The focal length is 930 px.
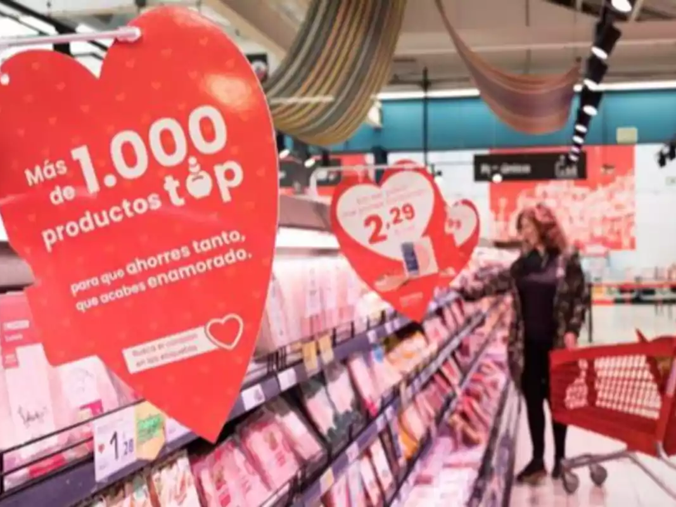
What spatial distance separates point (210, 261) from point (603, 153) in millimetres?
16962

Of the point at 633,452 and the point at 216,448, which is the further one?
the point at 633,452

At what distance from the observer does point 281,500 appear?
222cm

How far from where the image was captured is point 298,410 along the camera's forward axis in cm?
270

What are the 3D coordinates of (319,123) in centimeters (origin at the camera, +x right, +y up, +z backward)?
(-12, 88, -630)

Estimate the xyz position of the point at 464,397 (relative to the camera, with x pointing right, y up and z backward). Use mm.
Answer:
(789, -894, -5824)

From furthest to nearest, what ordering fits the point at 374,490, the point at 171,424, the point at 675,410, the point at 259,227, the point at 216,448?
the point at 675,410 > the point at 374,490 > the point at 216,448 > the point at 171,424 > the point at 259,227

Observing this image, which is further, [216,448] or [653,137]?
[653,137]

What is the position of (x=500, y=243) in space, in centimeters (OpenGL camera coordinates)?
(236, 15, -1363)

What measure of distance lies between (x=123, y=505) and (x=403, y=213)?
2.10 metres

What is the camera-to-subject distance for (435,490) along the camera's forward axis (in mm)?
3988

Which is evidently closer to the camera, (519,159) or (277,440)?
(277,440)

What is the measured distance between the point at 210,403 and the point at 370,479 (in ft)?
7.21

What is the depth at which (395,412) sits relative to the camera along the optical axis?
361 cm

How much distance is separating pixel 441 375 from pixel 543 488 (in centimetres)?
122

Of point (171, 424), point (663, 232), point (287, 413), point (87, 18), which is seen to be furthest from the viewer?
point (663, 232)

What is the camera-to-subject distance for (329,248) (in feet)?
13.5

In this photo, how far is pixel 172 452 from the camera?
1738mm

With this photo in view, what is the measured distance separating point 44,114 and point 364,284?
285cm

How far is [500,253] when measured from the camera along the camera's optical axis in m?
9.99

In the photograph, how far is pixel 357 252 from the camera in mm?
3243

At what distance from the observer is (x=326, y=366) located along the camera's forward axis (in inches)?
121

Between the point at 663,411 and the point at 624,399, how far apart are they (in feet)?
1.29
